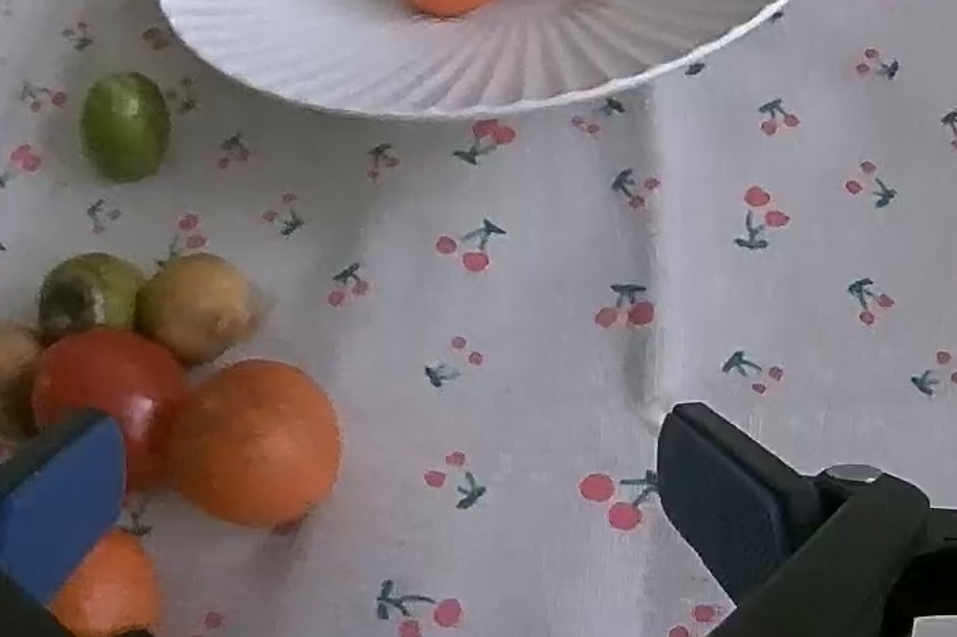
Question: A crop window starts centred on the image; to bring it closer to the lime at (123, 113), should it slide right or left?
Answer: Left

Question: Which half of a mirrored copy of this photo contains the red tomato at (123, 376), left or right?
Answer: Right

Question: To tow the red tomato at (123, 376) closer to the centre of the photo, which side of it should the rope be tied to, left or right?
Answer: Right

